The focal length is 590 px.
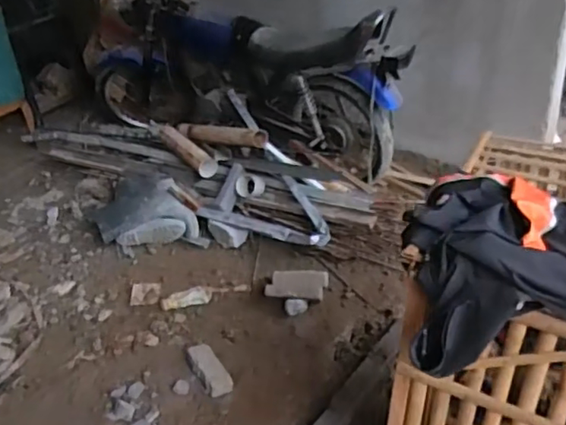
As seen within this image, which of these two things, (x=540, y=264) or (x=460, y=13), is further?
(x=460, y=13)

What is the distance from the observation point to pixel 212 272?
2294mm

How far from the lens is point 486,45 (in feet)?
7.728

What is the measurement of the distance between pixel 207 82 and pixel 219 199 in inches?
26.93

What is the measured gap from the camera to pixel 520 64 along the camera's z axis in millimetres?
2299

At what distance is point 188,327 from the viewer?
2.051 meters

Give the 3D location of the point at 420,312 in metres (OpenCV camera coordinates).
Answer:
(0.247, 0.178, 1.040)

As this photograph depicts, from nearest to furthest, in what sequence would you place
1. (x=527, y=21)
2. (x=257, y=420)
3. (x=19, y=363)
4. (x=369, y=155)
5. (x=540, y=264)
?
1. (x=540, y=264)
2. (x=257, y=420)
3. (x=19, y=363)
4. (x=527, y=21)
5. (x=369, y=155)

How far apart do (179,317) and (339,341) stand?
0.570 meters

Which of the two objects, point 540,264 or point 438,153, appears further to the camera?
point 438,153

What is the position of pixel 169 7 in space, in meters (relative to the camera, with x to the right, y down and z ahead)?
(-0.484, -0.882, 2.622)

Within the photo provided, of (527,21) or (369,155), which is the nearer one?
(527,21)

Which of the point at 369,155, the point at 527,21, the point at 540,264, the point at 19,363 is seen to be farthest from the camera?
the point at 369,155

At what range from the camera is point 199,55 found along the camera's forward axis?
2.745m

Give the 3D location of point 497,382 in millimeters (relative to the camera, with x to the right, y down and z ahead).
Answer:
(396, 312, 1061)

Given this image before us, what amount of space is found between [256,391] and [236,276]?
583mm

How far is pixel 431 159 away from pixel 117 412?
1.745 m

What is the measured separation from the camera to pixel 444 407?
3.745 feet

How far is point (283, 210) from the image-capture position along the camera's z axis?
7.961 ft

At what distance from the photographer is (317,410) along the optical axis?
5.722 feet

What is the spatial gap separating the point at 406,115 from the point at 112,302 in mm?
1503

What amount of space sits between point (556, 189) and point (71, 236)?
190.1 cm

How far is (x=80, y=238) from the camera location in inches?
99.23
